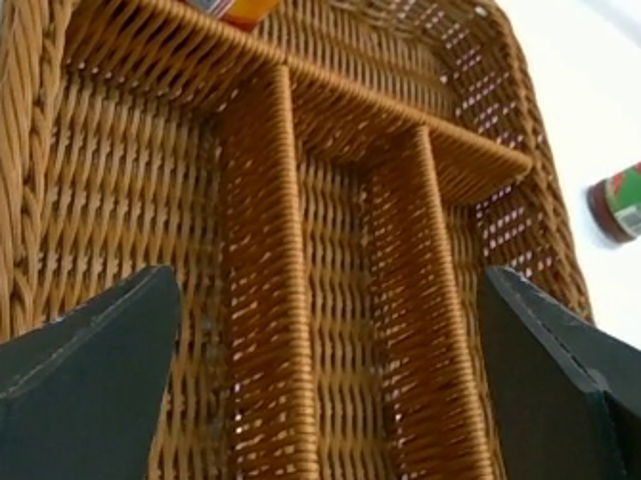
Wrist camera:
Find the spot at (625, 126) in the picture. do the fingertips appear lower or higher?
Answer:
lower
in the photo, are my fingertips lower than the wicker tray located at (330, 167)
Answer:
yes
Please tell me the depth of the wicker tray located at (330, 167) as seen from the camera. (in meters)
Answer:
0.386
